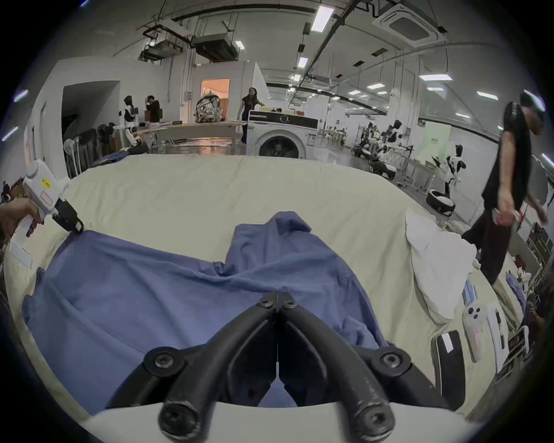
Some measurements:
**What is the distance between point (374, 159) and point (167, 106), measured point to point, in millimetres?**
6939mm

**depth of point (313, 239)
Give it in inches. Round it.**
12in

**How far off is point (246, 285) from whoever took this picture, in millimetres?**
216mm

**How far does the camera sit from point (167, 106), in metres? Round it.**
4.02m

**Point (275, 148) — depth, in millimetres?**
1364mm

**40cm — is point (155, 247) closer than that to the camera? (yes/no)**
yes

